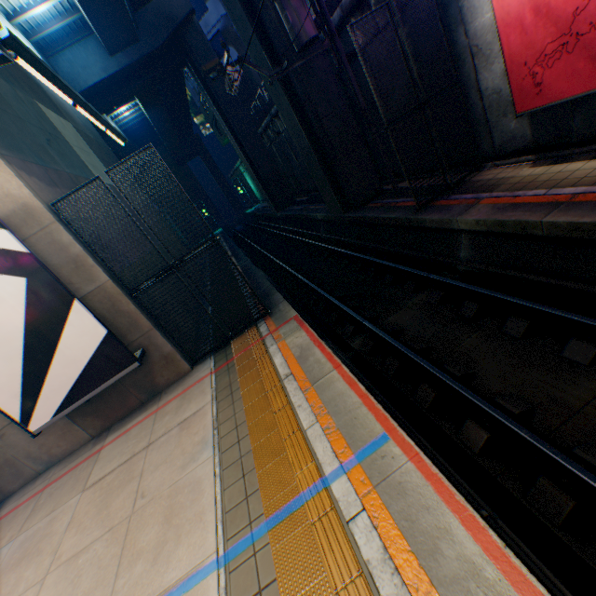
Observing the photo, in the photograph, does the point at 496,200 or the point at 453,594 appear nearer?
the point at 453,594

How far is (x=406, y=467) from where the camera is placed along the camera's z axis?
3148 millimetres

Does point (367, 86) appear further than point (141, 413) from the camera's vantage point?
Yes

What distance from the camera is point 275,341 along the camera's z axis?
22.7 ft

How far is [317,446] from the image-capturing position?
394cm

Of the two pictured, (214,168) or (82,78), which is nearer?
(82,78)

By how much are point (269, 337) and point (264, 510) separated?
4.00 meters

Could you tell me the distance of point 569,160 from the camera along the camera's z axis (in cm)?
668

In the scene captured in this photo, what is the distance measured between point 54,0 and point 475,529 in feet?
81.7

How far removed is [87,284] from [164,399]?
10.6 ft

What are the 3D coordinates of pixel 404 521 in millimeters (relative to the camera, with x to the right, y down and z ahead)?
(992, 2076, 2773)

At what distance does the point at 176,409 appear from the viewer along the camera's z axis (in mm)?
6668

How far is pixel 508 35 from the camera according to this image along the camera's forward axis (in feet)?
19.8

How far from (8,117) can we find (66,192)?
81.3 inches

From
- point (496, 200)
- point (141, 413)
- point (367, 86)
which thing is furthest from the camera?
point (367, 86)

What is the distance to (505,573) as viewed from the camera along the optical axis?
7.18 ft

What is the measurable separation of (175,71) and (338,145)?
1852cm

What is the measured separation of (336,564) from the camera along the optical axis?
2742 mm

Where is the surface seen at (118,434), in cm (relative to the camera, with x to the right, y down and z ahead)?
(-429, 326, 713)

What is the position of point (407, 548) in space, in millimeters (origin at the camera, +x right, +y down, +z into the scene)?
(955, 2183, 2602)

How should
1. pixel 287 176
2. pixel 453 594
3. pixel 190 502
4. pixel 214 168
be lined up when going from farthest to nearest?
pixel 214 168 → pixel 287 176 → pixel 190 502 → pixel 453 594

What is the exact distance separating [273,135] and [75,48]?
13045mm

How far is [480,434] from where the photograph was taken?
4.07 metres
